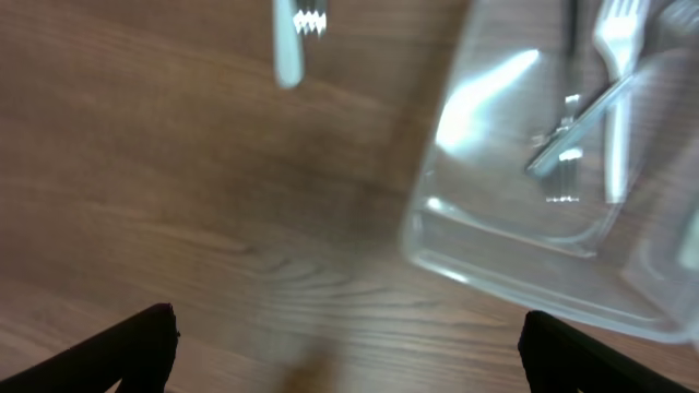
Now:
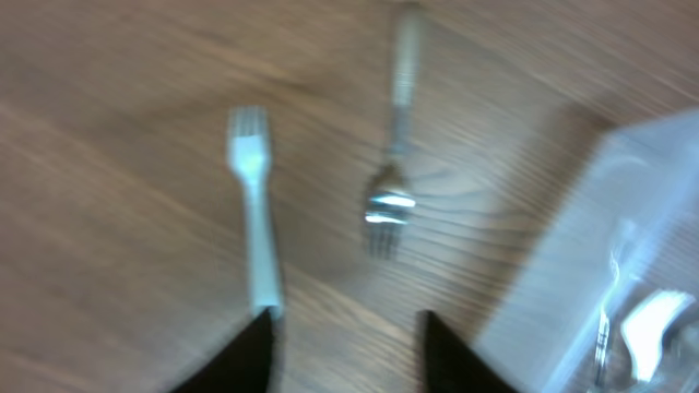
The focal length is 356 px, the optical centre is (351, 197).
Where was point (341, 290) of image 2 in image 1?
[314, 76]
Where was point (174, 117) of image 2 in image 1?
out of view
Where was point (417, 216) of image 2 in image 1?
out of view
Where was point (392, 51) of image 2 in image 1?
out of view
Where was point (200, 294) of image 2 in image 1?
[200, 114]
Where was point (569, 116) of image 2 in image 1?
out of view
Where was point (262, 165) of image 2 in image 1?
out of view
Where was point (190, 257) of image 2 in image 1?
[183, 84]
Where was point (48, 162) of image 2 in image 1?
[53, 36]
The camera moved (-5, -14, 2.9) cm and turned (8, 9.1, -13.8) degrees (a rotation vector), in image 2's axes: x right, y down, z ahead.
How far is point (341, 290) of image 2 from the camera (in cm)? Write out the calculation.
In image 1: (314, 76)
Lens distortion: small
With the camera's turn undone = (314, 76) rotated by (-8, -9.1, 13.8) degrees = (282, 115)
Disparity in y = 115 - 290 = -175 px
Pixels from centre = 115 - 197 = -82 px
Depth = (focal length * move down - pixels from centre * move ahead) / disparity = (356 * (-14) - (-82) * 2.9) / (-175) = (-4984 - (-237.8)) / (-175) = -4746.2 / (-175) = 27.1 cm
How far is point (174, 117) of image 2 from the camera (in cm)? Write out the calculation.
In image 1: out of view, so can't triangulate
Depth ~ 26.0 cm
